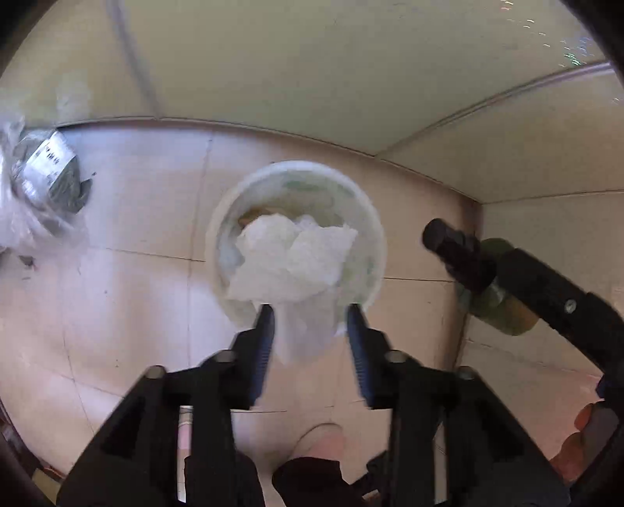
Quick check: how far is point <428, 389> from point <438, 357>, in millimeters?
Straight line: 600 millimeters.
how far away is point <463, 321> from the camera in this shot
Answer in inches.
The depth is 21.8 inches.
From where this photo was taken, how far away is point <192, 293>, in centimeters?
The camera is 34.9 centimeters from point <192, 293>.
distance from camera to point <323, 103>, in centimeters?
Around 24.4 centimeters.
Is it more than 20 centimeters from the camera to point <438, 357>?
Yes.
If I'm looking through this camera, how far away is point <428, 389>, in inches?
Roughly 2.4 inches.
